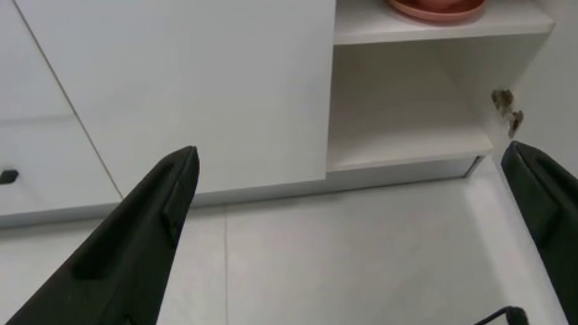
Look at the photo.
1. So how far away from us is point (x=367, y=187) in this picture? Roughly is fine.
37 inches
2. Is point (x=229, y=206) nearer the camera than point (x=360, y=312) is?
no
3. Please report the distance between the lens and point (x=85, y=222). Roughly is fine.
35 inches
4. How far off is point (x=367, y=187) from point (x=360, y=312)? Roughly is fine.
12 inches
5. Give the depth of point (x=499, y=40) relative to the camera. Roughly is fine.
31 inches
6. what depth is point (x=424, y=191) at
Roughly is fine.
36 inches
